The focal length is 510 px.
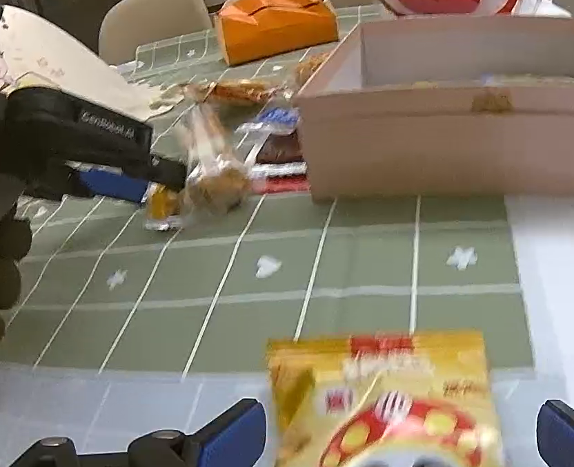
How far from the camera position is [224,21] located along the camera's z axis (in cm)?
64.0

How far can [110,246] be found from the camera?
337 mm

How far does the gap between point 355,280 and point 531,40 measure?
0.964ft

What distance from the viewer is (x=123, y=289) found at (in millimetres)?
292

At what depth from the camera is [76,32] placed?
1.780 meters

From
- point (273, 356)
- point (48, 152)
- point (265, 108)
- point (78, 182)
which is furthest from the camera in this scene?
point (265, 108)

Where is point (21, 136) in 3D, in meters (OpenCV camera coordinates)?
(-0.130, -0.048, 0.222)

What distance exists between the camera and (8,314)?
0.307m

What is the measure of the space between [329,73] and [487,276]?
0.612 feet

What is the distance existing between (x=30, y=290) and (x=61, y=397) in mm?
119

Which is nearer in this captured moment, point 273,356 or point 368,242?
point 273,356

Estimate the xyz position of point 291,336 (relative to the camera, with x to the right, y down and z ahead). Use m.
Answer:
(0.001, 0.045, 0.225)

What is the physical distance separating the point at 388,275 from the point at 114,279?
0.168 metres

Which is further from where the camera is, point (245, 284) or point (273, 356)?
point (245, 284)

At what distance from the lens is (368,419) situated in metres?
0.151

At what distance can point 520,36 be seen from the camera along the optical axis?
389 millimetres

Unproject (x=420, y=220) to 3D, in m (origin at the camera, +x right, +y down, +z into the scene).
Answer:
(0.072, -0.008, 0.273)

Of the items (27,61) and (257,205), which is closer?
(257,205)

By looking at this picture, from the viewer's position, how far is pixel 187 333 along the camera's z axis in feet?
0.807

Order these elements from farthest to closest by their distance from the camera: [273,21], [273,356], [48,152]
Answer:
[273,21] > [48,152] > [273,356]

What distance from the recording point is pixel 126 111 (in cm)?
56.7

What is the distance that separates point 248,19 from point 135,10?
1005mm

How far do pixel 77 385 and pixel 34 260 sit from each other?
15.9cm
